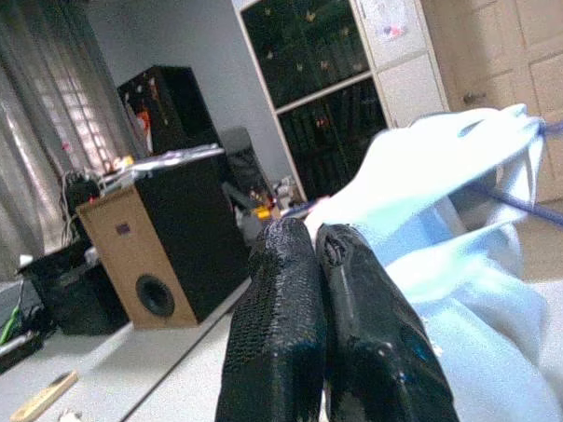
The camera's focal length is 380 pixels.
Let me know the depth of the spot at (350, 409).
6.1 centimetres
Would you say the spot at (269, 237) lies more than 5 centimetres from where the camera is?
yes
Let me know the depth of the spot at (337, 357).
6.0 centimetres
Camera distance of the spot at (258, 292)?
6.6 centimetres
What's the depth to the spot at (382, 302)?
6.3 centimetres
What's the z-distance of the spot at (332, 268) from the camera?
7.2 centimetres
